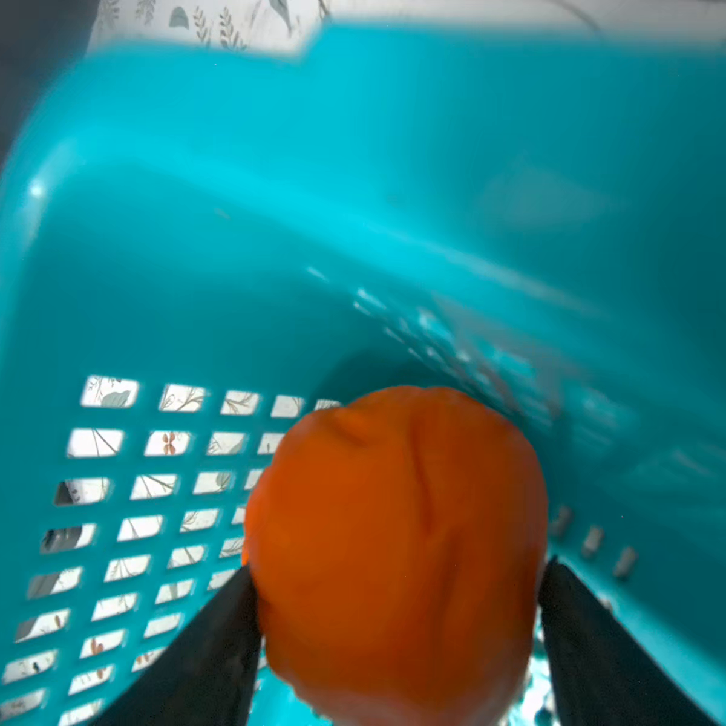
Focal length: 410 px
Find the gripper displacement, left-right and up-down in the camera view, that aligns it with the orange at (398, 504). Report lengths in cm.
Left: 0.2 centimetres and up: 3.0 centimetres
